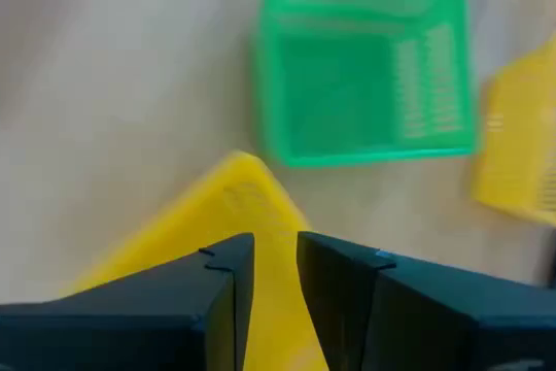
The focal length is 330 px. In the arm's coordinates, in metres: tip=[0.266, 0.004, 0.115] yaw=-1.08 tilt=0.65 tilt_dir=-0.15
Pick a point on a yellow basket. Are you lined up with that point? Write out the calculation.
Yellow basket: at (236, 202)
Going straight down, the gripper lands at: (273, 246)
Offset right in the image ≈ 0.035 m, after correcting for the viewing angle (in raw pixels, the point is left of the landing spot)
Offset up in the image ≈ 0.028 m
Image right, in the arm's axes = (cos(yaw), sin(yaw)) = (cos(-1.08), sin(-1.08)) = (0.471, -0.882)
Image up, in the arm's axes = (-sin(yaw), cos(yaw)) = (0.882, 0.471)
Move = offset right × image right + offset up × image up = 0.035 × (0.471, -0.882) + 0.028 × (0.882, 0.471) = (0.041, -0.018) m
Goal = tip + move = (0.266, 0.004) + (0.041, -0.018) = (0.307, -0.014) m
Distance to move = √(0.041² + (-0.018)²) = 0.045 m
Lined up (within 0.02 m)? 0.045 ≥ 0.02, so no
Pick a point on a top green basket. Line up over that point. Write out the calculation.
Top green basket: at (365, 71)
Going straight down, the gripper lands at: (273, 246)
Offset right in the image ≈ 0.148 m
Offset up in the image ≈ 0.143 m
Image right, in the arm's axes = (cos(yaw), sin(yaw)) = (cos(-1.08), sin(-1.08)) = (0.471, -0.882)
Image up, in the arm's axes = (-sin(yaw), cos(yaw)) = (0.882, 0.471)
Move = offset right × image right + offset up × image up = 0.148 × (0.471, -0.882) + 0.143 × (0.882, 0.471) = (0.196, -0.063) m
Goal = tip + move = (0.266, 0.004) + (0.196, -0.063) = (0.462, -0.059) m
Distance to move = √(0.196² + (-0.063)²) = 0.206 m
Lined up to begin with (within 0.02 m)? 0.206 ≥ 0.02, so no
